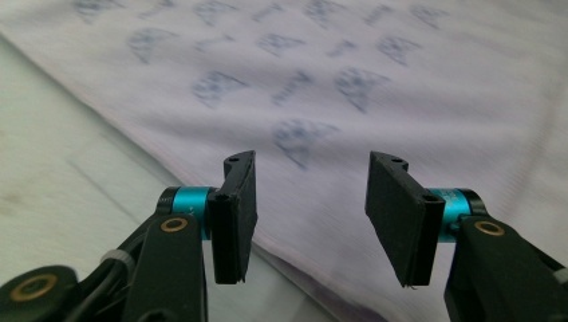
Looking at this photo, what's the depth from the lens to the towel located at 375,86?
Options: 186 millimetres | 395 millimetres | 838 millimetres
186 millimetres
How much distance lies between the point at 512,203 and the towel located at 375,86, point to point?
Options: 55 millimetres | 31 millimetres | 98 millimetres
98 millimetres
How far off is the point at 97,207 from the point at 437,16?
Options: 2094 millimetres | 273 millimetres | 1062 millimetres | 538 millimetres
273 millimetres
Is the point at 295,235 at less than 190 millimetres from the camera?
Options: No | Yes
Yes
